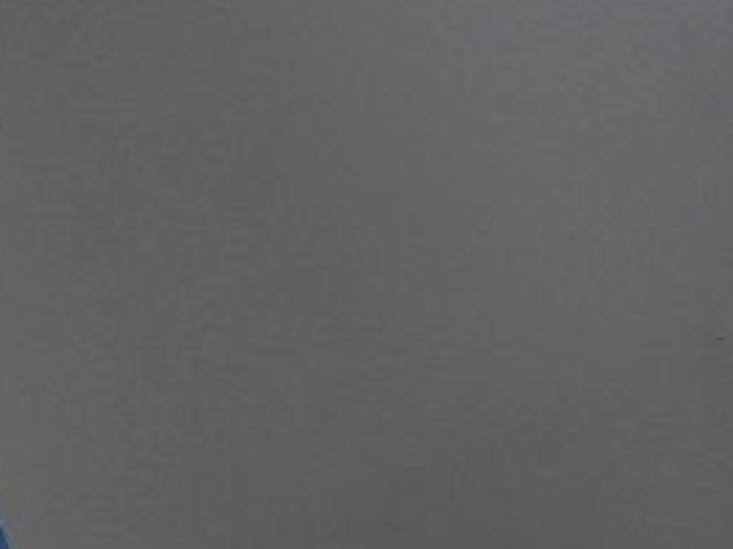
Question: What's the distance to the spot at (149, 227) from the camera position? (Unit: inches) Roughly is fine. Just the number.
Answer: 19

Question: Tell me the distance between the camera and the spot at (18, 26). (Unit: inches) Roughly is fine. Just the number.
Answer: 20

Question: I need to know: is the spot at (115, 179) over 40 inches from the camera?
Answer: no

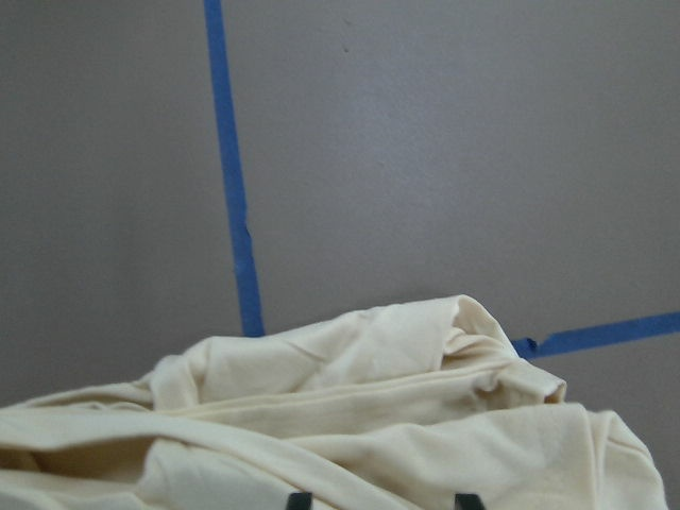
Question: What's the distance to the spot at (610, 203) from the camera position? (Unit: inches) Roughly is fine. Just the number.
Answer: 10

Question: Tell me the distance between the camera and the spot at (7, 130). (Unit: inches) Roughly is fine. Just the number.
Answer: 10

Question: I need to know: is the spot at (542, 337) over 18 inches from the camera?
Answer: no

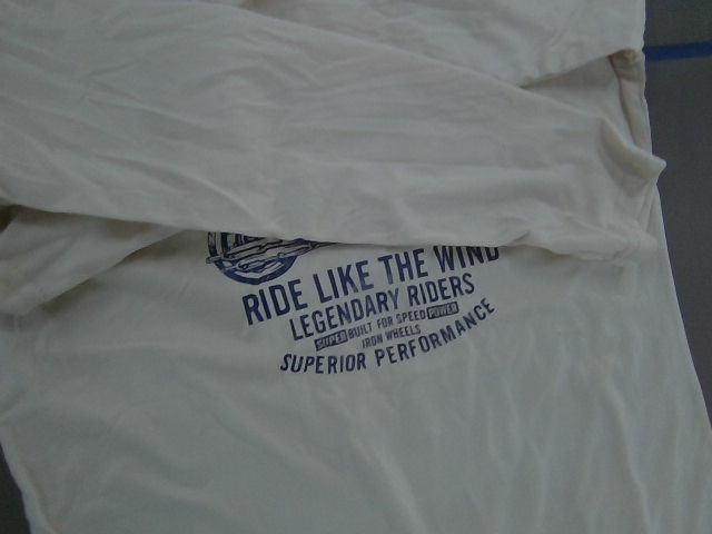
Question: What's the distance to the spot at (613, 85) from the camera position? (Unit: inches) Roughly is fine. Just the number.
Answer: 13

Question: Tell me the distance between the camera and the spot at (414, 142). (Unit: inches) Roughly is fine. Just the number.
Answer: 12

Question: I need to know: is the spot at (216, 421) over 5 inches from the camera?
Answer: yes

